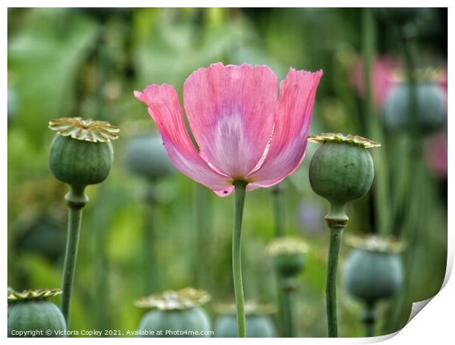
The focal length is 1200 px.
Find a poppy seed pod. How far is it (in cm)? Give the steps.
Position in the image: (175, 314)
Edges: (142, 318), (206, 313)
Size in pixels = sqrt((206 - 142)^2 + (318 - 313)^2) = 64 px
Physical size: about 4.0 cm
Distance from the camera = focal length * physical size / size in pixels = 1200 * 4.0 / 64 = 75.0 cm
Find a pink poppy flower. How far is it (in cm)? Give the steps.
Position in the image: (235, 124)
Edges: (158, 127), (310, 121)
Size in pixels = sqrt((310 - 158)^2 + (127 - 121)^2) = 152 px
Physical size: about 8.2 cm
Distance from the camera = focal length * physical size / size in pixels = 1200 * 8.2 / 152 = 64.7 cm
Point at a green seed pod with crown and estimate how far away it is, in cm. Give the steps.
Position in the image: (78, 172)
Edges: (67, 326), (84, 119)
Size in pixels = sqrt((84 - 67)^2 + (326 - 119)^2) = 208 px
Physical size: about 11.2 cm
Distance from the camera = focal length * physical size / size in pixels = 1200 * 11.2 / 208 = 64.6 cm
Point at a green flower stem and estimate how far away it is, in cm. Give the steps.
Position in the image: (238, 257)
Edges: (238, 180), (239, 336)
Size in pixels = sqrt((239 - 238)^2 + (336 - 180)^2) = 156 px
Physical size: about 8.2 cm
Distance from the camera = focal length * physical size / size in pixels = 1200 * 8.2 / 156 = 63.1 cm
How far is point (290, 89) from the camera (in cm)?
63.1
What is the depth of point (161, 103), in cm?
63.8
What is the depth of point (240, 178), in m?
0.65
